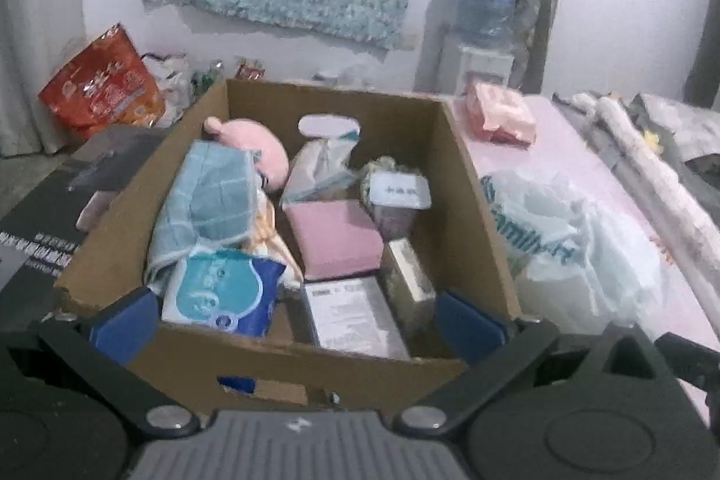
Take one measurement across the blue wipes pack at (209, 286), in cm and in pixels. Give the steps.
Physical size ≈ 8.6 cm
Opposite edges: (169, 279), (275, 299)
Size in the image = √((275 − 169)² + (299 − 279)²) = 108 px
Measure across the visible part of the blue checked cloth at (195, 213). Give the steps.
Physical size ≈ 8.3 cm
Opposite edges: (162, 205), (252, 227)
Size in the image = √((252 − 162)² + (227 − 205)²) = 93 px
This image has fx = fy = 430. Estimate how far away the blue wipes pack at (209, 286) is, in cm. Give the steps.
Depth = focal length × physical size ÷ size in the image = 430 × 8.6 ÷ 108 = 34.2 cm
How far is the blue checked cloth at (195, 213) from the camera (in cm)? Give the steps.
Depth = focal length × physical size ÷ size in the image = 430 × 8.3 ÷ 93 = 38.4 cm
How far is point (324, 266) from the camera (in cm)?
38.9
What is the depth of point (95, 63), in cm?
137.6
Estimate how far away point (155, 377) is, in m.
0.27
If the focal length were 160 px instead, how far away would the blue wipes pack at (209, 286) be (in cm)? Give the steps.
Depth = focal length × physical size ÷ size in the image = 160 × 8.6 ÷ 108 = 12.7 cm
